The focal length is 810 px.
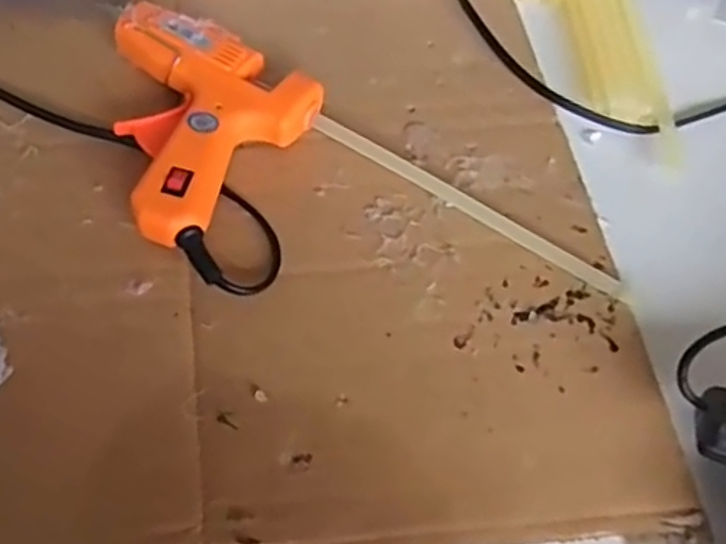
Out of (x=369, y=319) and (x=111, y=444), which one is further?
(x=369, y=319)

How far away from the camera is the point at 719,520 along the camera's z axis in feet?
1.093

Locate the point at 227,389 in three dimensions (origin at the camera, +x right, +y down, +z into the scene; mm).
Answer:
(-57, 48, 330)

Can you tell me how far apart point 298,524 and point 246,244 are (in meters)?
0.123

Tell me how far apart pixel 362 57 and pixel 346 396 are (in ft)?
0.638

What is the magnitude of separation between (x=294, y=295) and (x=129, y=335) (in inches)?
2.87

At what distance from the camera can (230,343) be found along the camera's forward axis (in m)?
0.341

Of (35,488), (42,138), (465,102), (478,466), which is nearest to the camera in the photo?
(35,488)

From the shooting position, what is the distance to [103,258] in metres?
0.353

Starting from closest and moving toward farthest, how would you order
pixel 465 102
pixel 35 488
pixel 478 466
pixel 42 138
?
pixel 35 488 < pixel 478 466 < pixel 42 138 < pixel 465 102

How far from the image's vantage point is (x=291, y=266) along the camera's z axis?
1.182 ft

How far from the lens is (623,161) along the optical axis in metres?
0.427

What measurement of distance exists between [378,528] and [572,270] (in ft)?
0.480

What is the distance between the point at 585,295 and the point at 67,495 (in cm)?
23.4

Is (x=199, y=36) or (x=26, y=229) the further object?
(x=199, y=36)

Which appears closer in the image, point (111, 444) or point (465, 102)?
point (111, 444)

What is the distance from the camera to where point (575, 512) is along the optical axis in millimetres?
326

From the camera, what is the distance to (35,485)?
298 mm

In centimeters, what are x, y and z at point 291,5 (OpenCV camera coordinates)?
(-4.2, -15.2, 45.5)

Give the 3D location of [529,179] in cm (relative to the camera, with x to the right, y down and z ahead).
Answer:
(7.8, -4.5, 40.3)

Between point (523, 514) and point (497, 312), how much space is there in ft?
0.279

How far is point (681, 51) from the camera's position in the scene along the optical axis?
20.46 inches

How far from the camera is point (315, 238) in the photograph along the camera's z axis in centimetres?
37.0
